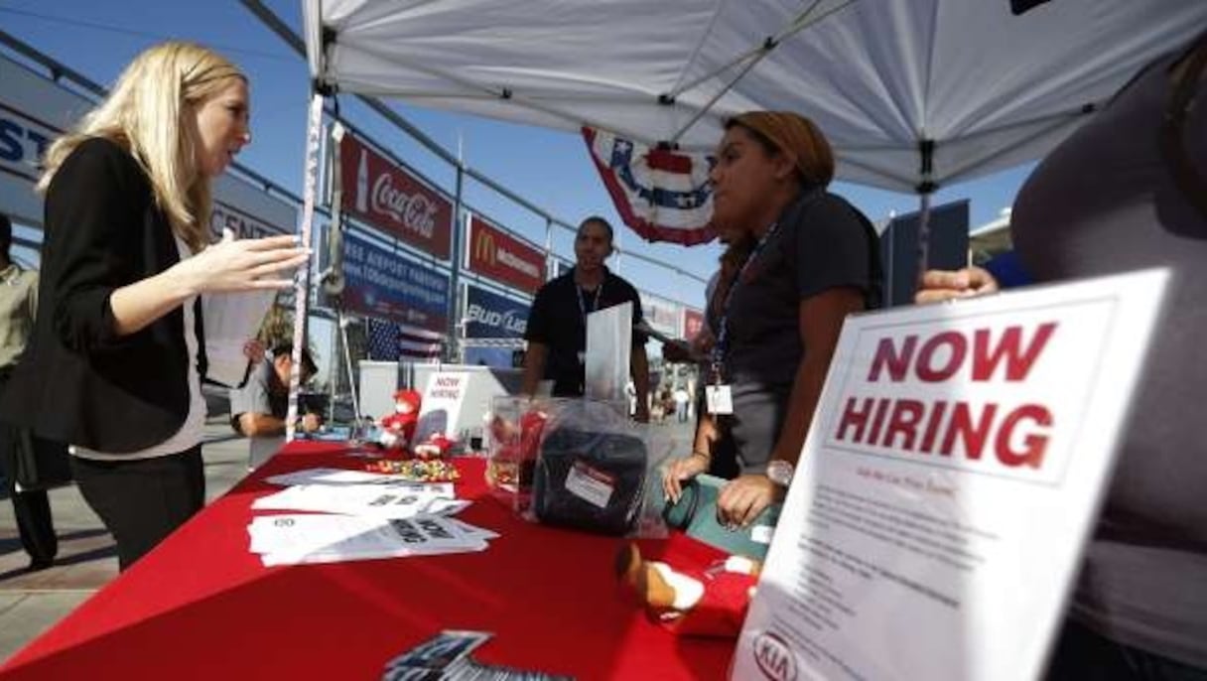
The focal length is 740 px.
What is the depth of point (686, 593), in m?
0.749
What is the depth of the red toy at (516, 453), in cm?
156.7
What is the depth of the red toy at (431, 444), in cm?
228.5
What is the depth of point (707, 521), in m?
1.250
